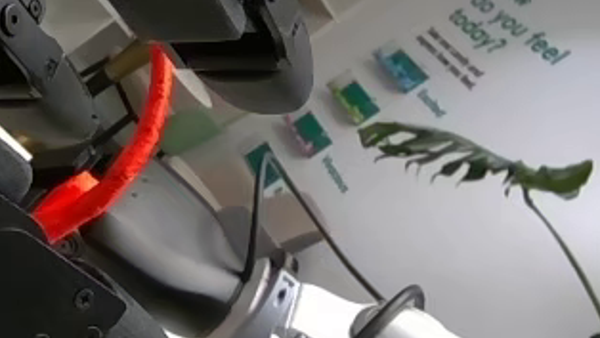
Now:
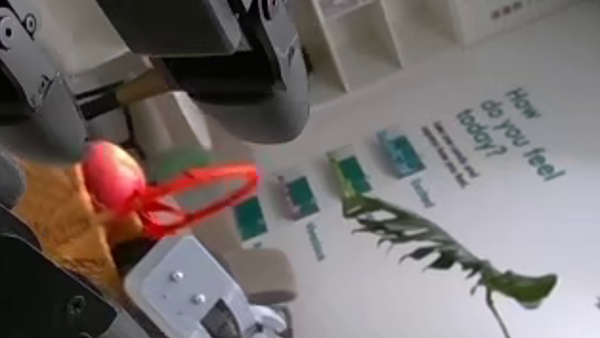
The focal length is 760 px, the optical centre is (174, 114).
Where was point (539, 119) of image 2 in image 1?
[532, 3]
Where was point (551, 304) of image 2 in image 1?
[591, 190]
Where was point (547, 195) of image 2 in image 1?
[557, 79]
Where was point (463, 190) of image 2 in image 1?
[471, 91]
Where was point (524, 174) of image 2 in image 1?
[529, 62]
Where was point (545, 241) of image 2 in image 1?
[568, 126]
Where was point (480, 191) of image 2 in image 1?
[489, 90]
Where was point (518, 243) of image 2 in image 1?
[541, 135]
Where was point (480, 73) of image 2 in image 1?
out of view
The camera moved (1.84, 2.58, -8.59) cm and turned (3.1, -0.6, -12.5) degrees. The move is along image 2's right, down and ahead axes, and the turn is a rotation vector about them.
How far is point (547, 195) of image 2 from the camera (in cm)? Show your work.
Same point in image 1: (557, 79)
Lens distortion: small
With the camera's turn undone = (557, 79) rotated by (-3.1, 0.6, 12.5) degrees = (562, 205)
Disparity in x = 562 − 547 = 15 px
Pixels from centre = 562 − 174 = 388 px
Depth = (focal length × move right − pixels from centre × move ahead) ÷ disparity = (760 × 1.84 − 388 × (-8.59)) ÷ 15 = (1398.4 − (-3332.92)) ÷ 15 = 4731.32 ÷ 15 = 315.4 cm
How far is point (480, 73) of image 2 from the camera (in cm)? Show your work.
Same point in image 1: out of view, so can't triangulate
Depth by eye ≈ 386.8 cm
